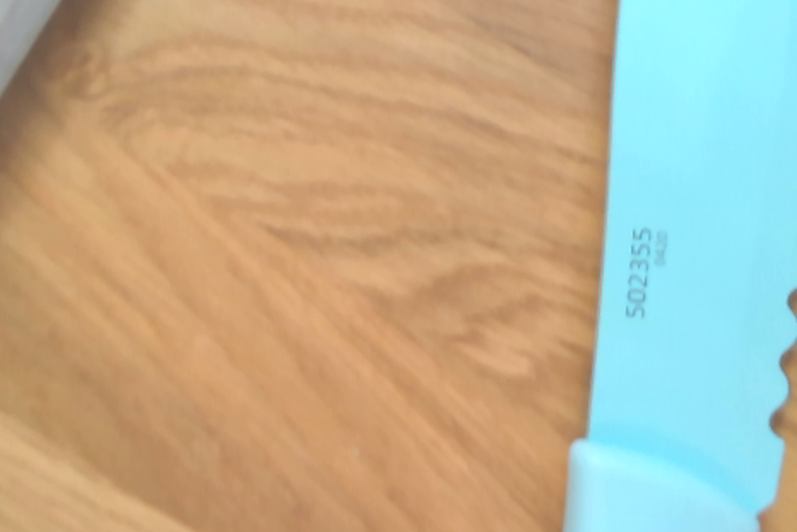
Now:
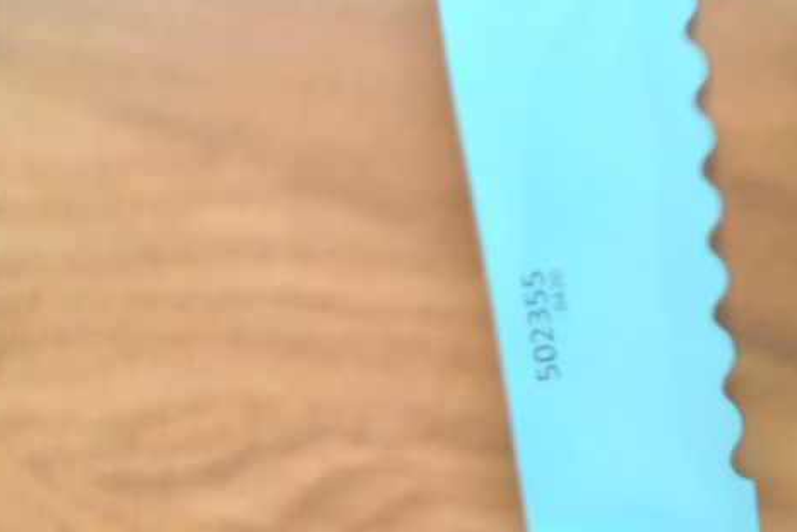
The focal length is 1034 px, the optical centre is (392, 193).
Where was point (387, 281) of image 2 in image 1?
[539, 119]
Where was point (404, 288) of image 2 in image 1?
[553, 127]
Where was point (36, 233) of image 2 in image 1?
[254, 16]
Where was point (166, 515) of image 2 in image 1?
[316, 273]
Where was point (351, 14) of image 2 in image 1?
out of view
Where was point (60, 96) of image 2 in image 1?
out of view
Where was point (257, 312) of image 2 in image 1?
[425, 122]
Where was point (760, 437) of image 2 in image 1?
out of view
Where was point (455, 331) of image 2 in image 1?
[588, 172]
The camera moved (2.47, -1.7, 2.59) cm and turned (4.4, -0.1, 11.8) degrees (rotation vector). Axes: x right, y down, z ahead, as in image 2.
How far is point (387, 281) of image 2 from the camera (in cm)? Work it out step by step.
In image 1: (539, 119)
Lens distortion: small
Without the rotation = (539, 119) rotated by (-4.4, 0.1, -11.8) degrees = (530, 169)
Disparity in x = 530 - 387 = 143 px
Pixels from centre = 530 - 392 = 138 px
Depth = (focal length × move right - pixels from centre × move ahead) / disparity = (1034 × 2.47 - 138 × 2.59) / 143 = (2553.98 - 357.42) / 143 = 2196.56 / 143 = 15.4 cm
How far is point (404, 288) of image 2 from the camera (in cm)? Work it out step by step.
In image 1: (553, 127)
Lens distortion: small
Without the rotation = (553, 127) rotated by (-4.4, 0.1, -11.8) degrees = (546, 174)
Disparity in x = 546 - 404 = 142 px
Pixels from centre = 546 - 392 = 154 px
Depth = (focal length × move right - pixels from centre × move ahead) / disparity = (1034 × 2.47 - 154 × 2.59) / 142 = (2553.98 - 398.86) / 142 = 2155.12 / 142 = 15.2 cm
